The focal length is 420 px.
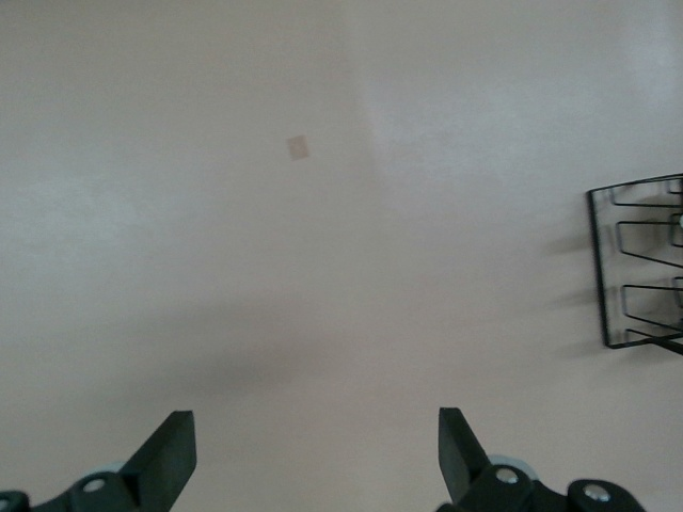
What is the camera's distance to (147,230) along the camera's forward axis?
57.2 cm

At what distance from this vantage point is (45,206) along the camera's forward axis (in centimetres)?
56.8

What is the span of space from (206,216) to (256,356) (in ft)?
0.69

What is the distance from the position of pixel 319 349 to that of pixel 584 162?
0.45m

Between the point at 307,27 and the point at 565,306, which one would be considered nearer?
the point at 307,27

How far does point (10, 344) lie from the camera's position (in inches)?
23.20

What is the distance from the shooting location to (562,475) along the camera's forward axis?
2.007 feet

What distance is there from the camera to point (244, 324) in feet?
1.93

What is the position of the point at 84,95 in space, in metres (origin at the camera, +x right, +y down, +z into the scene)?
(-0.350, -0.223, 0.552)

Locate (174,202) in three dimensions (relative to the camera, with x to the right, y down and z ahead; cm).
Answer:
(-23.5, -8.1, 56.8)

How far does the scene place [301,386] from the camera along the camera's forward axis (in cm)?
59.7

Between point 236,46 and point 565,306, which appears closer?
point 236,46

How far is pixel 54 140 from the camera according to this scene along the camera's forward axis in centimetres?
55.8

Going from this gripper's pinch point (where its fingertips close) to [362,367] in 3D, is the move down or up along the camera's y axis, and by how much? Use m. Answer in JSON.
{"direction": "down", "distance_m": 0.091}

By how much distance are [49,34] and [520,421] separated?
0.84 m

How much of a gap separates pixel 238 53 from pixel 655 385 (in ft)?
2.47

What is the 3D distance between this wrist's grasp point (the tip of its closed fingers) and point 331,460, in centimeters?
50.3

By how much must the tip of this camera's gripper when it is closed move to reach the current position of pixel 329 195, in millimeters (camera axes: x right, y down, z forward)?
(-11, -151, 403)

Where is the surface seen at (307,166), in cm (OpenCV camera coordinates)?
(-5.0, -12.8, 56.3)

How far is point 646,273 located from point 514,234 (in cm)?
19.7

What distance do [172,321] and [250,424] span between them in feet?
0.61

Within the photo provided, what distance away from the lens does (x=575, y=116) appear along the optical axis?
1.826 ft

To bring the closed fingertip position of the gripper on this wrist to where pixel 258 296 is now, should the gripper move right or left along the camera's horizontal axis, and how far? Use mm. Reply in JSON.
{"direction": "left", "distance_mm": 111}

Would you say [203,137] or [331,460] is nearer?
[203,137]

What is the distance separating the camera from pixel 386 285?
58.1 cm
